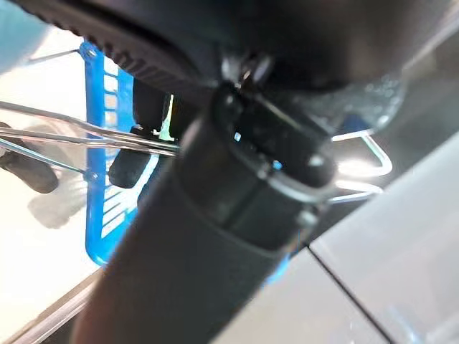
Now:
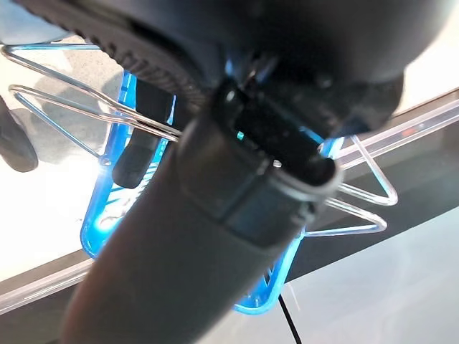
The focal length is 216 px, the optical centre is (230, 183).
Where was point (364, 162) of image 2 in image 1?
hidden
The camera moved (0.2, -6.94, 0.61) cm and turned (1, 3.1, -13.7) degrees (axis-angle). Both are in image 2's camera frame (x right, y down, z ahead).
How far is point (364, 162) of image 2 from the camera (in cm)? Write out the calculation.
Same point in image 1: hidden, so can't triangulate
Depth ~ 47.6 cm
